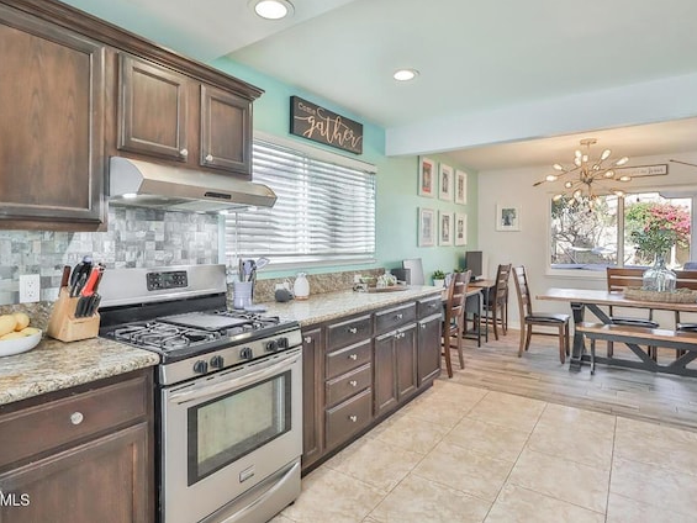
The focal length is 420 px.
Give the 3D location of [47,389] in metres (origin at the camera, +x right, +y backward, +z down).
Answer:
(-0.87, -1.18, 0.37)

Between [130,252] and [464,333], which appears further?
[464,333]

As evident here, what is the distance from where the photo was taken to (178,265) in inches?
90.3

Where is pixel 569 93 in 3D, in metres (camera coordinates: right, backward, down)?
(1.75, -3.38, -1.34)

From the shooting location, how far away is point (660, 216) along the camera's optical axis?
227 inches

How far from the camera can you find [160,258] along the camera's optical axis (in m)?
2.24

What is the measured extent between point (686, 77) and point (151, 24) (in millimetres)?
3527

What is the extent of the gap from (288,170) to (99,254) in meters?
1.53

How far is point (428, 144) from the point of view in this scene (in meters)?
4.13

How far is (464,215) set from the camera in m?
6.37

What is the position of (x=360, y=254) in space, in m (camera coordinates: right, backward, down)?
(0.11, -3.97, -0.06)

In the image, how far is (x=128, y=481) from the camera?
1428 mm

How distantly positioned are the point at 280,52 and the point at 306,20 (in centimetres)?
51

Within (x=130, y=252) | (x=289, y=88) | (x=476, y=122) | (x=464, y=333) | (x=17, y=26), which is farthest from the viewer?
(x=464, y=333)

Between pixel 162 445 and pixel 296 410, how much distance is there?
0.75 m

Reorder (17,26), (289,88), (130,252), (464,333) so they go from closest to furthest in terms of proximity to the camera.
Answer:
(17,26) < (130,252) < (289,88) < (464,333)

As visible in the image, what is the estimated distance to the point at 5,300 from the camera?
167 centimetres

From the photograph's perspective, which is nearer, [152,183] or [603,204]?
[152,183]

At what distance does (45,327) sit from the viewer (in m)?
1.75

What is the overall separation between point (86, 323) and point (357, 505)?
60.3 inches

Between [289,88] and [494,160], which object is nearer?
[289,88]

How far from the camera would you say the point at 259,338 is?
6.18 ft

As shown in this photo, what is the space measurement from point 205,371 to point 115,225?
952mm
